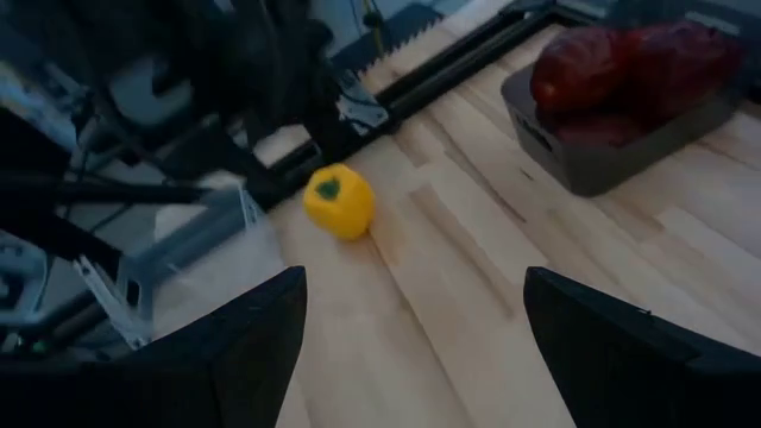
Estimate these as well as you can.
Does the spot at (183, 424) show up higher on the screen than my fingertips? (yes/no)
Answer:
No
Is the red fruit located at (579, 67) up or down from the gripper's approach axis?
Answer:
up
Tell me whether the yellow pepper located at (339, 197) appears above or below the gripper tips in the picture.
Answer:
Above
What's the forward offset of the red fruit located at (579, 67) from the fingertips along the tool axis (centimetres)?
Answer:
25.7
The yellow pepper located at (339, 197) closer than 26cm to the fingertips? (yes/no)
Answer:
No
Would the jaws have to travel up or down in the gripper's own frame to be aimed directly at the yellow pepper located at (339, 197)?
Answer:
down
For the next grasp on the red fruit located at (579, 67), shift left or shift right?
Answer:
right
